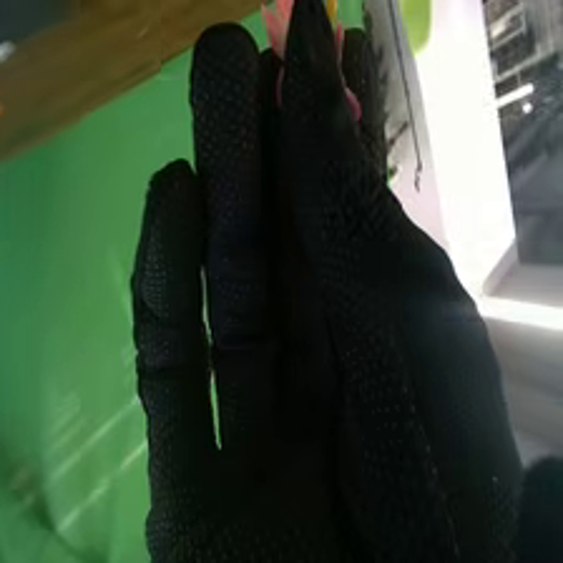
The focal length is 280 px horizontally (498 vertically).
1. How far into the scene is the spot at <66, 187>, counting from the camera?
It's roughly 331mm from the lens.
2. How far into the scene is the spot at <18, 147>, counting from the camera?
It's roughly 285mm from the lens.
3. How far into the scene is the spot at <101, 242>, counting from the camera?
It's roughly 350mm from the lens.
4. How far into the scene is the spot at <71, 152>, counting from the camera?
It's roughly 331mm from the lens.
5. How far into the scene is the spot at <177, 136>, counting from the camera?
It's roughly 384mm from the lens.
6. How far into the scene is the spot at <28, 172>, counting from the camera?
It's roughly 314mm from the lens.
